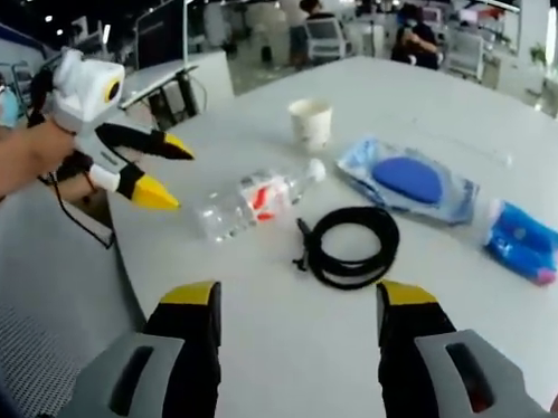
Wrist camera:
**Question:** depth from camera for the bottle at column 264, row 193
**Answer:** That's 27.2cm.

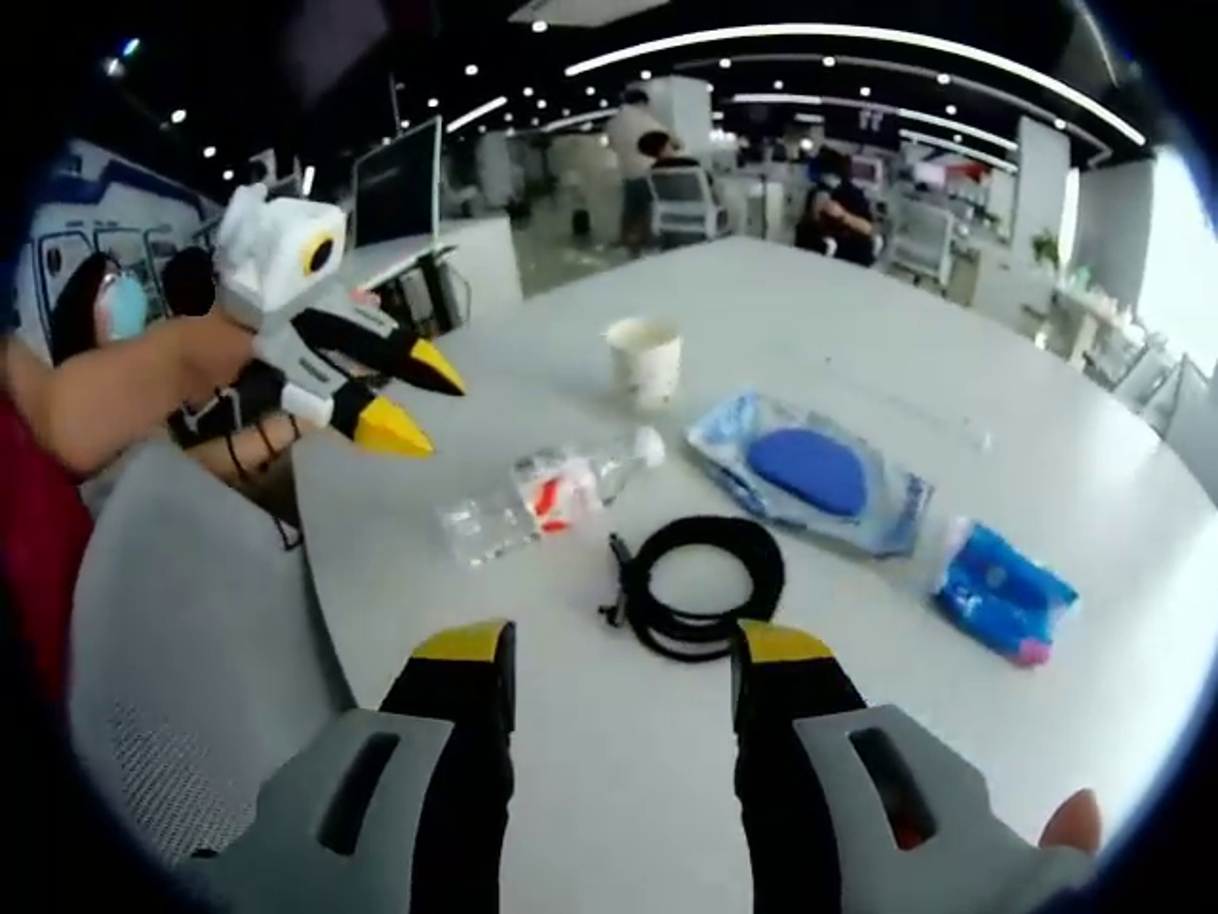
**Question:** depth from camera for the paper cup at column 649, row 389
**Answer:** That's 36.8cm.

